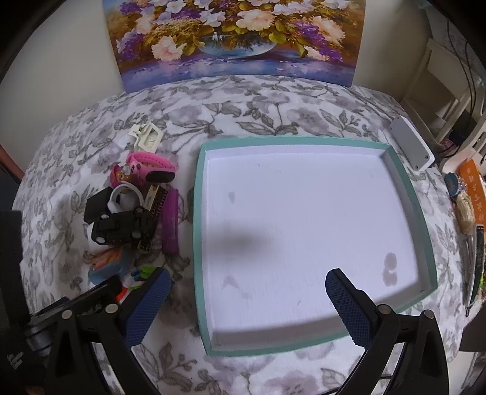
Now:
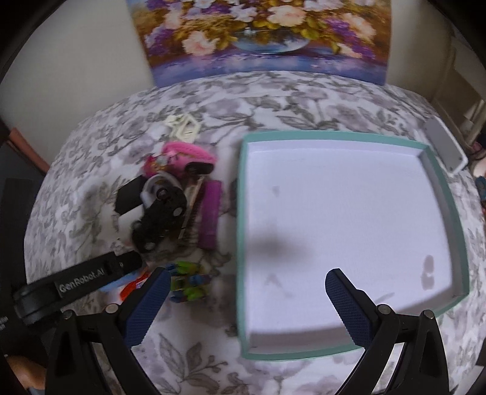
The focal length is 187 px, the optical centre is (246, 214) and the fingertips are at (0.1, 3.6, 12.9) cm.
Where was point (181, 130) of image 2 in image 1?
[144, 139]
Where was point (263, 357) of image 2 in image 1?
[227, 354]
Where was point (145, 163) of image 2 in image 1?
[112, 173]
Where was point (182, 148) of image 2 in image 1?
[144, 158]
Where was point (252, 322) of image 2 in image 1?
[214, 321]
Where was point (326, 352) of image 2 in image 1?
[288, 348]
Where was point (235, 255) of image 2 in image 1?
[192, 259]
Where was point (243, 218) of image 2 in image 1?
[200, 224]
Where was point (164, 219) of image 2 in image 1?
[130, 227]
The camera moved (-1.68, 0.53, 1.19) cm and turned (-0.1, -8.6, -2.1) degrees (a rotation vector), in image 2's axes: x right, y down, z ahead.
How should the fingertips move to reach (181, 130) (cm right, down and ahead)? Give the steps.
Match in image 1: (144, 139)
Lens distortion: too large to triangulate
Depth by eye ≈ 23.8 cm
Right of the camera ≈ -9.4 cm
Down from the camera ≈ -12.1 cm
From the fingertips = (right, down, depth) - fingertips = (-9.4, -12.1, 23.8) - (0.1, 3.6, 12.9) = (-9.5, -15.7, 10.9) cm
If I closed now, would that point be between the fingertips? no
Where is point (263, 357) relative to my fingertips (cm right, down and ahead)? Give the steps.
Match in image 1: (227, 354)
Lens distortion: too large to triangulate
Depth by eye ≈ 12.1 cm
Right of the camera ≈ 1.4 cm
Down from the camera ≈ 11.9 cm
From the fingertips = (right, down, depth) - fingertips = (1.4, 11.9, 12.1) - (0.1, 3.6, 12.9) = (1.3, 8.3, -0.8) cm
If I closed now, would that point be between the fingertips? no
